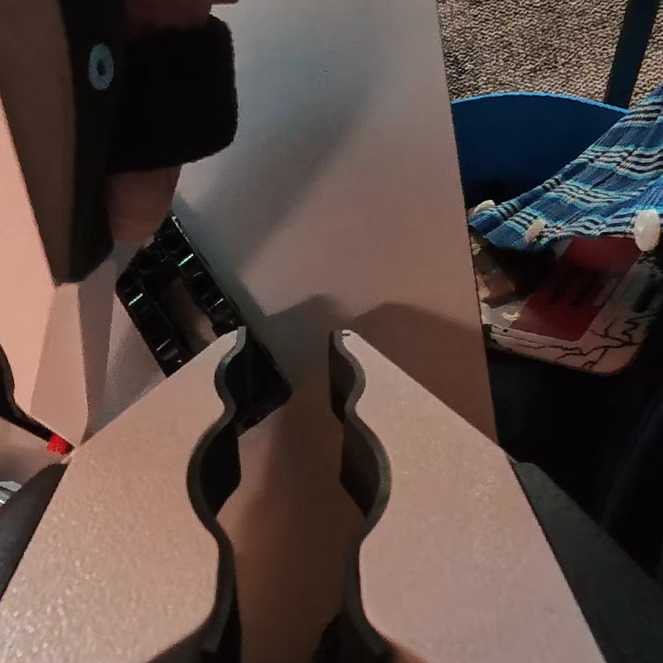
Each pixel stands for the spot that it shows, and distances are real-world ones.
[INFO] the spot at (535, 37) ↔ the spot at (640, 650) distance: 1135 mm.
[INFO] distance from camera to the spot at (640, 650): 66 mm.
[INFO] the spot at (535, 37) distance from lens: 1060 mm.
